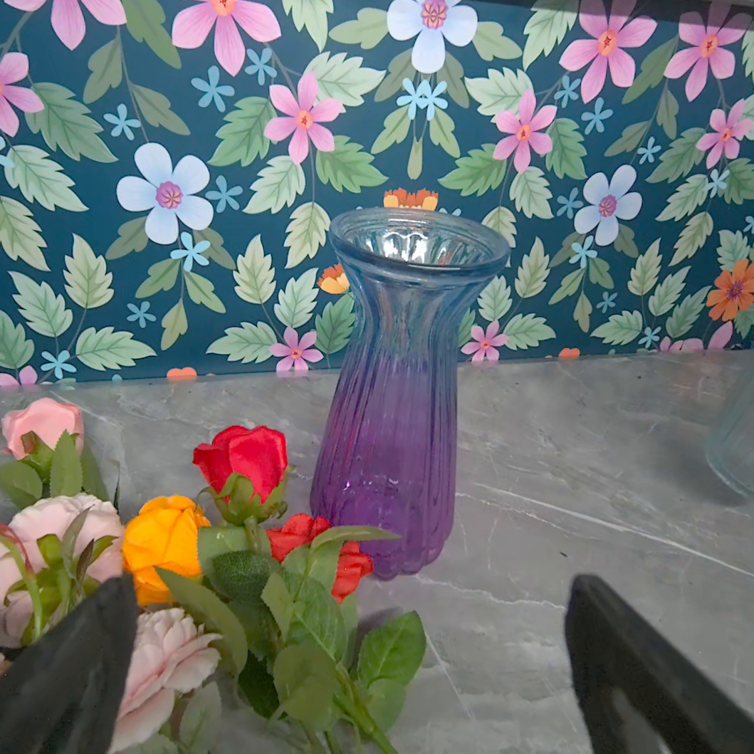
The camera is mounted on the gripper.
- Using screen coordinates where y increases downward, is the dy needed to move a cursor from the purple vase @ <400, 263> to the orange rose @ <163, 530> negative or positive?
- Positive
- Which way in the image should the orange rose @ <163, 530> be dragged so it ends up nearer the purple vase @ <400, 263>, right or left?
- Right
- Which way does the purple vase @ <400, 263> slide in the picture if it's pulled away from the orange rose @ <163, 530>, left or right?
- Right
